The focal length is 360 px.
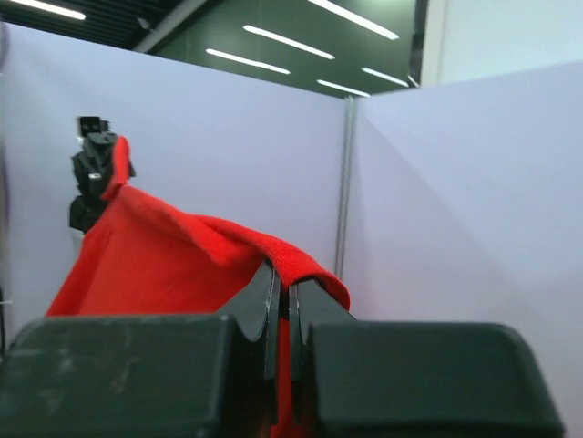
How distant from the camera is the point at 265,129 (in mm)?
1104

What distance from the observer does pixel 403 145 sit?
1.129m

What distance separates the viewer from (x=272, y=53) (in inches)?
130.38

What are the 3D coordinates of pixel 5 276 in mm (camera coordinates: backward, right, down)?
(-784, -640, 129)

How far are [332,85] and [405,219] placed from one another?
242.4 cm

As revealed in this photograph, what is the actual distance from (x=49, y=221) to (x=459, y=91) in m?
1.093

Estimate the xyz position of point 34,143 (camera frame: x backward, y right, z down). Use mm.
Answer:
(-778, -570, -165)

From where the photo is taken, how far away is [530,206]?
848 mm

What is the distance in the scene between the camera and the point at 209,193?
1.031 metres

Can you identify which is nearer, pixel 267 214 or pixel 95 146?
pixel 95 146

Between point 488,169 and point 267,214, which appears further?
point 267,214

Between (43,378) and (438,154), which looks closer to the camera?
(43,378)

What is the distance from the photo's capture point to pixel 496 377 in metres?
0.031

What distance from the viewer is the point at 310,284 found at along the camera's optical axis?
0.350 feet

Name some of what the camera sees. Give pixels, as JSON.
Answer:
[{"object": "red t-shirt", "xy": [165, 264]}]

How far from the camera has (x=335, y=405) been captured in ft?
0.101

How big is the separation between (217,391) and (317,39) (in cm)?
355.0

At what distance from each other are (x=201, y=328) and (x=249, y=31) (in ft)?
12.396
